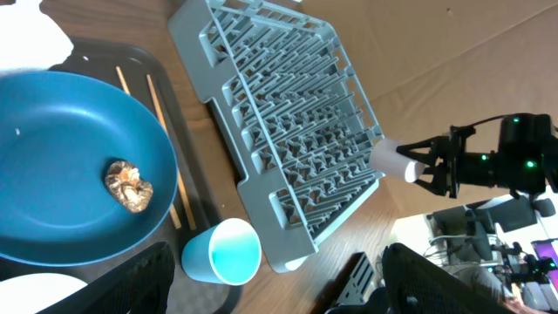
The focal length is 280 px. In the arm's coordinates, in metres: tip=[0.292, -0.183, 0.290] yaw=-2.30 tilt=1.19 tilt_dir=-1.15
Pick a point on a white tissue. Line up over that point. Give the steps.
White tissue: pixel (37, 47)
Going straight down, the gripper lands at: (62, 302)
Gap right in the picture: about -0.116 m
Gap up in the picture: about 0.247 m
Picture right, in the arm's axes = (cos(yaw), sin(yaw)) = (cos(-2.30), sin(-2.30)) = (-0.666, -0.746)
Picture up, in the arm's axes = (-sin(yaw), cos(yaw)) = (0.746, -0.666)
Move = gap right * picture right + gap up * picture up = -0.116 * (-0.666, -0.746) + 0.247 * (0.746, -0.666) = (0.262, -0.078) m
Target = tip + move = (0.292, -0.183) + (0.262, -0.078) = (0.554, -0.261) m
Length of the move = sqrt(0.262^2 + (-0.078)^2) = 0.273 m
Lined up already (within 0.02 m)? 0.273 >= 0.02, so no
